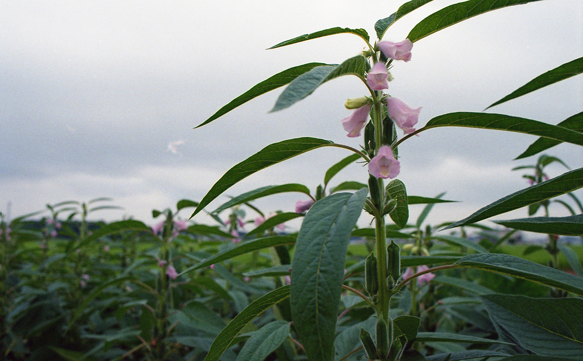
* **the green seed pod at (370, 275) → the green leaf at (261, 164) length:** 9.8 cm.
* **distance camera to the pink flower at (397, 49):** 30.6 cm.
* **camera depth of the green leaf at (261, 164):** 30.0 cm.
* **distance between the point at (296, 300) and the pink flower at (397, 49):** 17.2 cm.
